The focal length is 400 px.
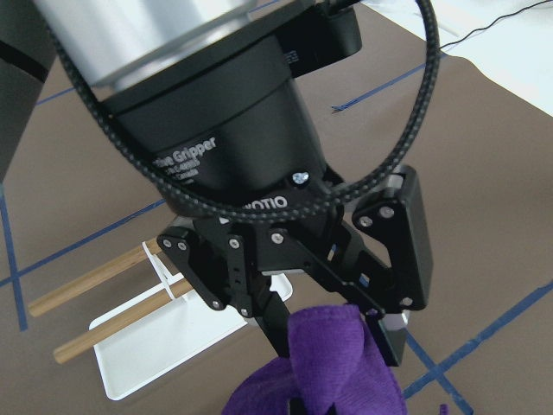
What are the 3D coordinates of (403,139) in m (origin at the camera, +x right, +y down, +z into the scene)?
(0.048, -0.026, 0.154)

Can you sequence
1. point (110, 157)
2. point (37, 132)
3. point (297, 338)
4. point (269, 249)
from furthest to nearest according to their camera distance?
point (37, 132)
point (110, 157)
point (269, 249)
point (297, 338)

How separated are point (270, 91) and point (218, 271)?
0.112 meters

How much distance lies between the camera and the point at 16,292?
0.562 metres

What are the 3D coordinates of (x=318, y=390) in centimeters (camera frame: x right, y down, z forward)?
(1.4, 6.4, 14.0)

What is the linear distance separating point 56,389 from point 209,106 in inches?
18.91

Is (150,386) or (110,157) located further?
(110,157)

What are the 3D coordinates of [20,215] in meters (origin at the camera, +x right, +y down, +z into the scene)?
(-0.421, 0.016, 0.653)

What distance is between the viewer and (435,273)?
1.608 feet

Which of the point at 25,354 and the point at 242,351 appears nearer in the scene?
the point at 242,351

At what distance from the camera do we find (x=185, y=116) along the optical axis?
14.1cm

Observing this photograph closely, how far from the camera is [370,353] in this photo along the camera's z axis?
0.522ft

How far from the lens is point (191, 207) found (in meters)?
0.166

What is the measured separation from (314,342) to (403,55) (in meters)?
0.727

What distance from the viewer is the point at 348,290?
0.191 m

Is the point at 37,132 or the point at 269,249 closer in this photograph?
the point at 269,249

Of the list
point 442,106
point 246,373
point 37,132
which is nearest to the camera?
point 246,373

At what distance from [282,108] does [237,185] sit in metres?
0.035

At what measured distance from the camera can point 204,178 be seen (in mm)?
158

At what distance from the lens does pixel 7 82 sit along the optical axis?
166 mm

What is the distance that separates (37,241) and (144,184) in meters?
0.182

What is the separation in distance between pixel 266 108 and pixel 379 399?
0.375 feet

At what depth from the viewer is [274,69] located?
0.145 meters
